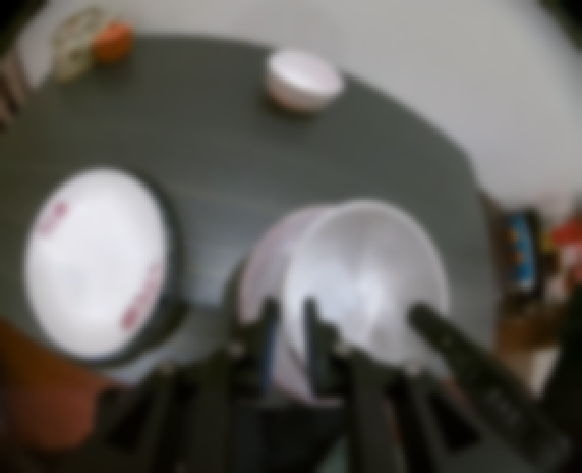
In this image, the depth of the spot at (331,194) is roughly 27.9cm.
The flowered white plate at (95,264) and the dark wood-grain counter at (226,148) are 19.9cm apart.
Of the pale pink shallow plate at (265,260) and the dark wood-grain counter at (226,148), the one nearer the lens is the pale pink shallow plate.
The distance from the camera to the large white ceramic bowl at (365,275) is 16.8cm.
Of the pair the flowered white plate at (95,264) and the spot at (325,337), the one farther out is the flowered white plate at (95,264).
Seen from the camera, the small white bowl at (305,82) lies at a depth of 31.9cm.
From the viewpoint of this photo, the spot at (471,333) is 30.1cm away.
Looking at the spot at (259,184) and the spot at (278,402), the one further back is the spot at (259,184).
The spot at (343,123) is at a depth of 32.5cm.
